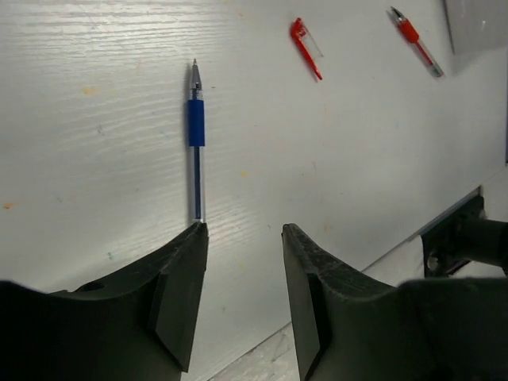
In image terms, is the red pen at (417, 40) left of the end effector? no
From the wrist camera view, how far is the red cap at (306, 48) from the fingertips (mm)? 170 mm
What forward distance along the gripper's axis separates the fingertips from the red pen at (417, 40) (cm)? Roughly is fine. 26 cm
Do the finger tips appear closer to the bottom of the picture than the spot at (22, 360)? no
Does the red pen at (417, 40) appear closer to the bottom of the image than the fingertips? no
